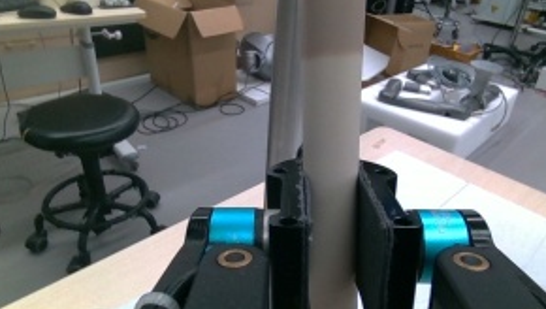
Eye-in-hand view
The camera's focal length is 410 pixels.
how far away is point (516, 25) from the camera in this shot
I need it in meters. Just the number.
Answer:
4.03
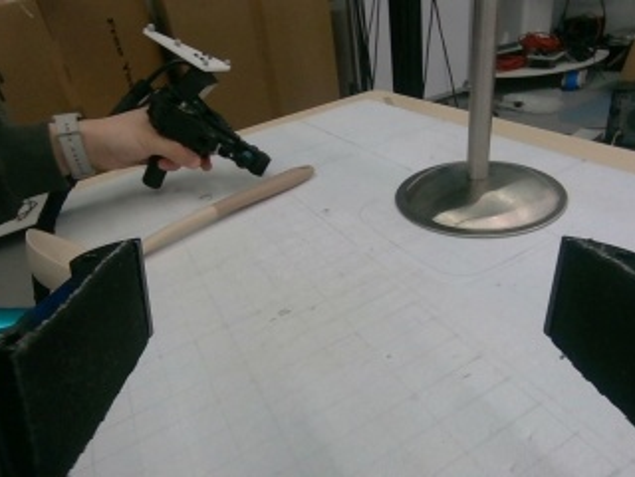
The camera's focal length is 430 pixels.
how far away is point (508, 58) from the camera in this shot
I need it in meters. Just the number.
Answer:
2.80
